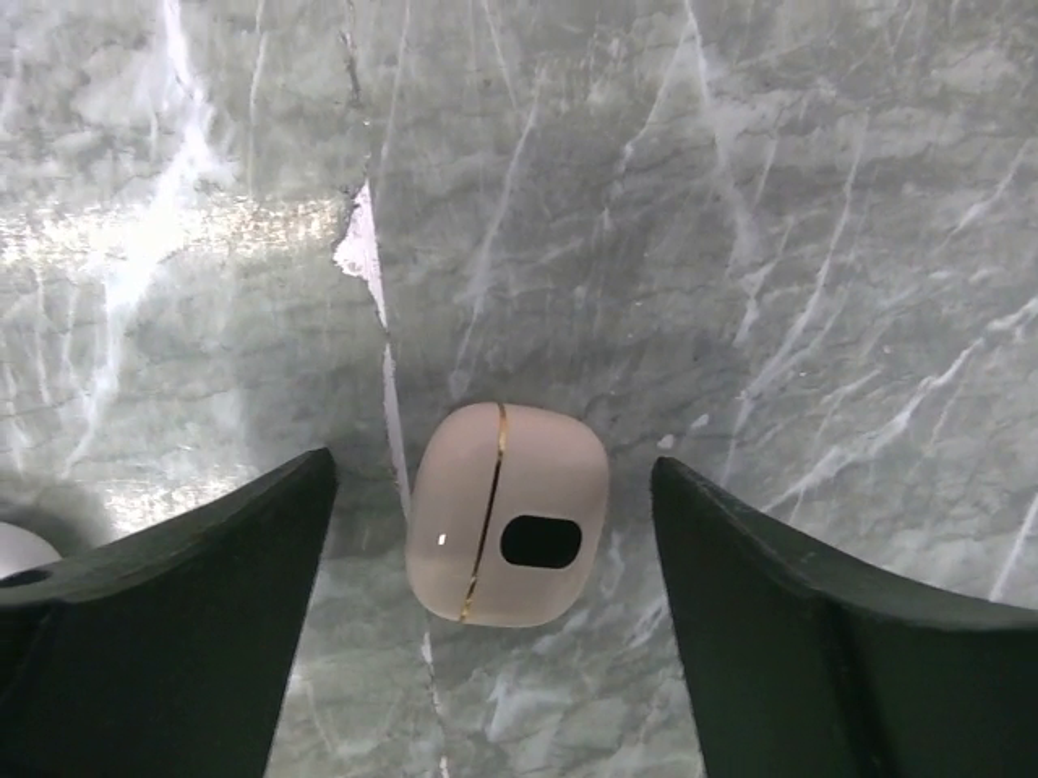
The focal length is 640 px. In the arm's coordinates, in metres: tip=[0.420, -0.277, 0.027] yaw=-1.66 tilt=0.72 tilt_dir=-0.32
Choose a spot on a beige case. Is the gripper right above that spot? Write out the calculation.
Beige case: pixel (513, 477)
Where the gripper would land: (491, 468)
Gap right in the picture ~ 0.003 m
Gap up in the picture ~ 0.002 m
Picture right, in the arm's axes = (cos(yaw), sin(yaw)) = (cos(-1.66), sin(-1.66)) = (-0.089, -0.996)
Picture up, in the arm's axes = (-sin(yaw), cos(yaw)) = (0.996, -0.089)
Move = gap right * picture right + gap up * picture up = 0.003 * (-0.089, -0.996) + 0.002 * (0.996, -0.089) = (0.002, -0.003) m
Goal = tip + move = (0.420, -0.277) + (0.002, -0.003) = (0.422, -0.280) m
Length of the move = sqrt(0.002**2 + (-0.003)**2) = 0.004 m
Lined up (within 0.02 m)? 0.004 < 0.02, so yes
